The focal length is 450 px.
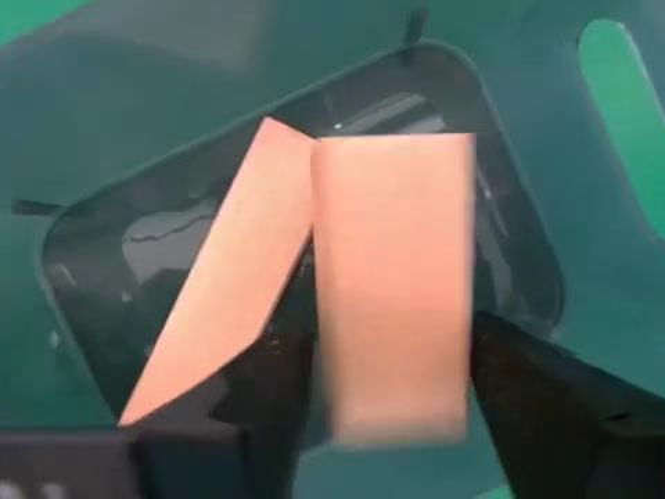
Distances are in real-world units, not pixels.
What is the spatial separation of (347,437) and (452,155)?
0.205 ft

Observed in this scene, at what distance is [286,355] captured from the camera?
0.079 m

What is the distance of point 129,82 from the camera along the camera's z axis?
0.164 meters

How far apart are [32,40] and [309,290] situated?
134mm

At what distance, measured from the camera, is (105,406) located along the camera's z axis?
17.3 cm

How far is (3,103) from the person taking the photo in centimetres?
16.5

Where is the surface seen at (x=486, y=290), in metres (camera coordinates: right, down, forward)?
(0.058, 0.015, 0.167)

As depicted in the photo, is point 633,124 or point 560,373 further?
point 633,124

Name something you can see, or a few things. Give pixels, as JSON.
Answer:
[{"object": "clear bin", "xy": [524, 167]}]

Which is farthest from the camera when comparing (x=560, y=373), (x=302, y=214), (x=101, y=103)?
(x=101, y=103)

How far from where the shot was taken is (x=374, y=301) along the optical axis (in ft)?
0.299

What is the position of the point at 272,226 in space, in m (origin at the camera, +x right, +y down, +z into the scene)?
(-0.019, -0.007, 0.144)

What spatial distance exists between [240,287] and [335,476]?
0.087 meters

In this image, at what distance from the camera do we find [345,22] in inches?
6.38

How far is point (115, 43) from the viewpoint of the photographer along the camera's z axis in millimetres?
163

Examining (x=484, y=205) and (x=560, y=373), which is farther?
(x=484, y=205)

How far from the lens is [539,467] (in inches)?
2.77

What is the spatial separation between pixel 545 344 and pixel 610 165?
118 millimetres
